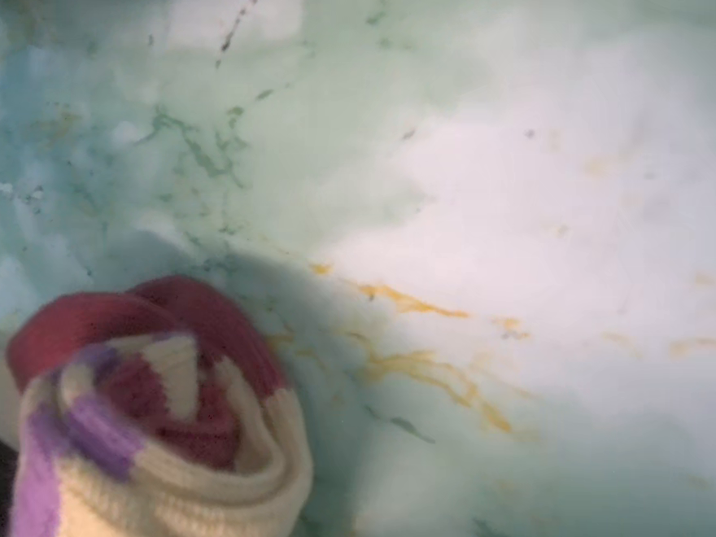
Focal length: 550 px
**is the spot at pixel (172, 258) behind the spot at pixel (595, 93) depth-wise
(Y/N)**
Y

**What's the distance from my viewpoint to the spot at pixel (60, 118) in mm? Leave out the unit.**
140

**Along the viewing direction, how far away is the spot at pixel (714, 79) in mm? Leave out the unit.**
83

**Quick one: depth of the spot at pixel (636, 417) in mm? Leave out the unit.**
81

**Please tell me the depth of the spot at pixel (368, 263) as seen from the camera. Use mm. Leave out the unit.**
99

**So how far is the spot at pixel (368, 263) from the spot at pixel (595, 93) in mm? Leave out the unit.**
39

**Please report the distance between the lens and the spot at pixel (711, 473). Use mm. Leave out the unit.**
77

